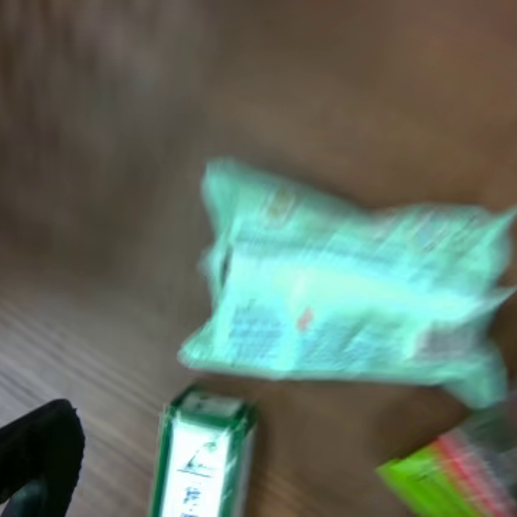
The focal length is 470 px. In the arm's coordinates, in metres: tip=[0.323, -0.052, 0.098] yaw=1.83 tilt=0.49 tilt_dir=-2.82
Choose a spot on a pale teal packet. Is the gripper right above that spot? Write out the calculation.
Pale teal packet: at (358, 295)
Spot straight below the gripper: (320, 354)
Gap right in the picture ≈ 0.014 m
Gap up in the picture ≈ 0.023 m
Picture right, in the arm's axes = (cos(yaw), sin(yaw)) = (cos(1.83), sin(1.83)) = (-0.256, 0.967)
Picture up, in the arm's axes = (-sin(yaw), cos(yaw)) = (-0.967, -0.256)
Move = gap right × picture right + gap up × picture up = 0.014 × (-0.256, 0.967) + 0.023 × (-0.967, -0.256) = (-0.026, 0.008) m
Target = tip + move = (0.323, -0.052) + (-0.026, 0.008) = (0.297, -0.044) m
Distance to move = √((-0.026)² + 0.008²) = 0.027 m
Lined up (within 0.02 m)? 0.027 ≥ 0.02, so no
